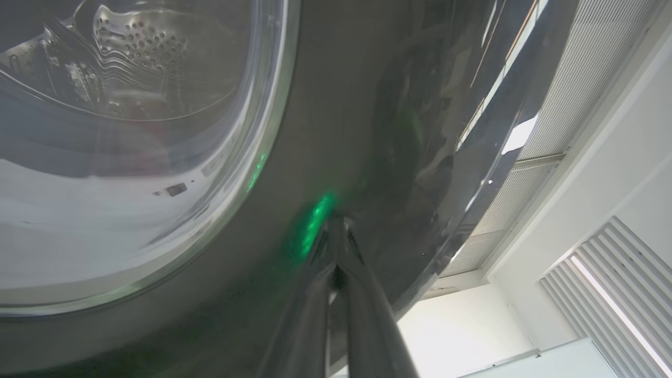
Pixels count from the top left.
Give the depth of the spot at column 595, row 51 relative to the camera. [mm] Estimated at 1295 mm.
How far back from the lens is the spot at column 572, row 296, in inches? Somewhere near 76.0 in.
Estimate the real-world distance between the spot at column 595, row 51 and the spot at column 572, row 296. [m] I'd say 1.747 m.
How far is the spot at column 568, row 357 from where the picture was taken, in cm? Roughly 115.8 cm from the viewpoint.
